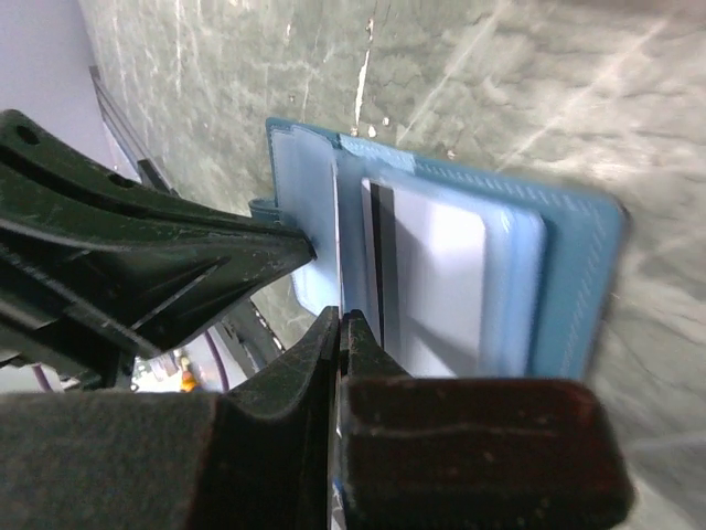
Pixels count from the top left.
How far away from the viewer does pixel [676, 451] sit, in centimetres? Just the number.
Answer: 9.9
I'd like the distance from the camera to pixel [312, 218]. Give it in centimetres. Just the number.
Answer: 19.5
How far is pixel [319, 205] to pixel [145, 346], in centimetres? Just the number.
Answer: 9.5
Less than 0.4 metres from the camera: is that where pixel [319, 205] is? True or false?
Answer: True.
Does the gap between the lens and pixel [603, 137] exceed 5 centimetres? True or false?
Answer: True.
